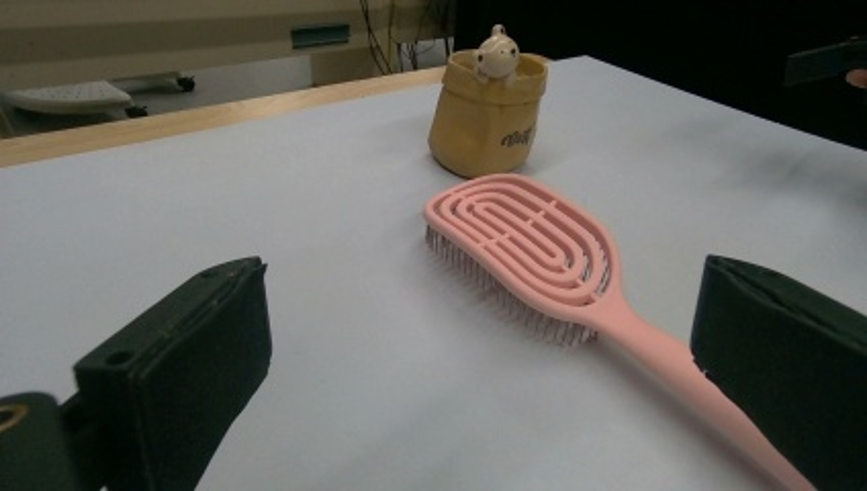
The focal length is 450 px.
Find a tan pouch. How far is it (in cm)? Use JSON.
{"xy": [483, 127], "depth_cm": 31.6}
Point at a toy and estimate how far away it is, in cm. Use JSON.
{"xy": [497, 54], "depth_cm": 28.0}
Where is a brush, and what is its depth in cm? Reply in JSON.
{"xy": [534, 248], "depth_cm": 23.0}
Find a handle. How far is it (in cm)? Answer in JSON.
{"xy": [649, 342], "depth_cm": 19.8}
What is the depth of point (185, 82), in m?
1.931
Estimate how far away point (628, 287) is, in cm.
26.1
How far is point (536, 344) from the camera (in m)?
0.221
